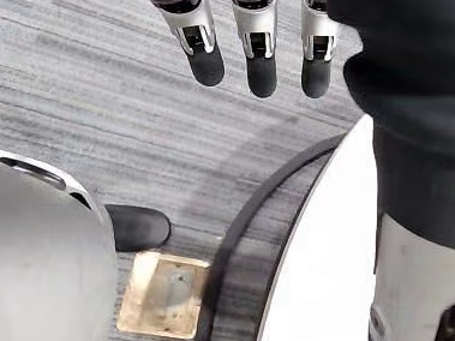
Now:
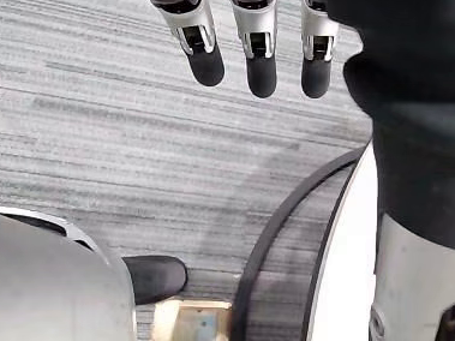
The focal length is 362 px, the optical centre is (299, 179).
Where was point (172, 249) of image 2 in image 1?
[159, 203]
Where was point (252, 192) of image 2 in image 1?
[245, 160]
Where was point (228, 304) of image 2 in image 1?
[207, 263]
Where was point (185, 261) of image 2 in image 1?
[170, 216]
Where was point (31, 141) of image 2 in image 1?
[31, 77]
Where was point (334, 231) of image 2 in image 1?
[306, 207]
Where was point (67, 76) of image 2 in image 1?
[73, 16]
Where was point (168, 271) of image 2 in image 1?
[152, 224]
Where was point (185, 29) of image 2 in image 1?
on the gripper
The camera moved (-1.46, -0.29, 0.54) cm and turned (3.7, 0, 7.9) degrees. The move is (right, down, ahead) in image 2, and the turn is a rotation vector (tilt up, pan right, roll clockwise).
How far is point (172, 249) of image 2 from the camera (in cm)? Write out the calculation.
Match in image 1: (159, 203)
Lens distortion: small
Without the rotation = (159, 203) rotated by (-3.7, 0, -7.9) degrees = (164, 246)
Shift in x = 164 - 172 = -8 px, too small to triangulate
Depth ~ 56.1 cm
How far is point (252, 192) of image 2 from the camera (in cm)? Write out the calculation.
Match in image 1: (245, 160)
Lens distortion: small
Without the rotation = (245, 160) rotated by (-3.7, 0, -7.9) degrees = (245, 191)
Shift in x = 245 - 252 = -7 px, too small to triangulate
Depth ~ 61.9 cm
